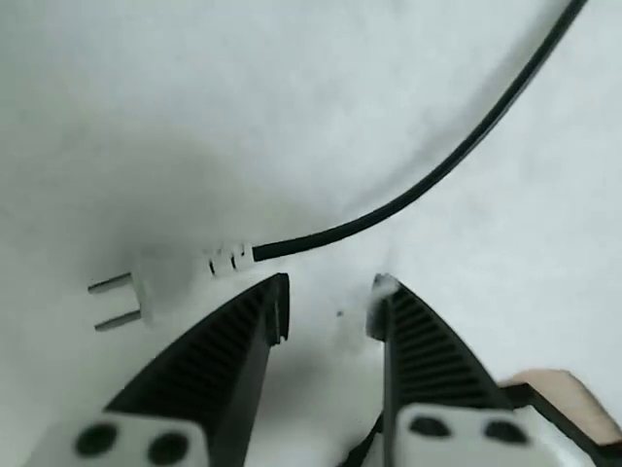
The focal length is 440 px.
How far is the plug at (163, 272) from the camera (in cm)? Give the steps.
Actual size ≈ 2.3 cm
Edges: (148, 248), (182, 302)
Apparent size = sqrt((182 - 148)^2 + (302 - 248)^2) = 64 px
Depth = focal length * actual size / apparent size = 440 * 2.3 / 64 = 15.8 cm
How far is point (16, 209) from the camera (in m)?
0.139
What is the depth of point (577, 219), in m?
0.141
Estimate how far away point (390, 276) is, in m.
0.145
